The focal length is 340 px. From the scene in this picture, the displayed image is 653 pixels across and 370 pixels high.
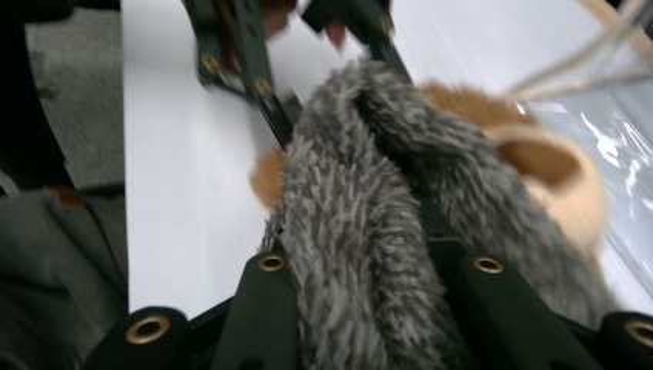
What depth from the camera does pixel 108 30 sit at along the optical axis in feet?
4.105

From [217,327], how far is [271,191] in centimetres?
15.6

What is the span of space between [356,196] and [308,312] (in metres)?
0.028

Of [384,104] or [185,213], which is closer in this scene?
[384,104]

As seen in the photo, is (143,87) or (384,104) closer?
(384,104)

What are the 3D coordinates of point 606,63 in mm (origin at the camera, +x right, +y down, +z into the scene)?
(290, -125, 344)

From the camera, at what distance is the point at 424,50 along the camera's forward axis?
1.057 feet

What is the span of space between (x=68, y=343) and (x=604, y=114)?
48.7 centimetres

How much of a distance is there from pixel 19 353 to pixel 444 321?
0.908 feet

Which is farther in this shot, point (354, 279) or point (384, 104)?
point (384, 104)

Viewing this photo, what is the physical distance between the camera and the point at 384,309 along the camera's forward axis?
66 millimetres

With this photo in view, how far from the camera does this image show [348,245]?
0.070 metres

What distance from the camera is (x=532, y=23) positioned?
370 millimetres

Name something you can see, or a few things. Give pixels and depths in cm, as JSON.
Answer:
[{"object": "grey fluffy scarf", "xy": [362, 255], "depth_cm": 7.1}]

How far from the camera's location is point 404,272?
0.068m

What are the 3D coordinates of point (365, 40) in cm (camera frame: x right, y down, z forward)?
(2.1, -7.8, 18.0)

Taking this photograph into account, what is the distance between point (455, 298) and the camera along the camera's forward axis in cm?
6.9

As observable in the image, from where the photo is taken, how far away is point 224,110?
10.03 inches
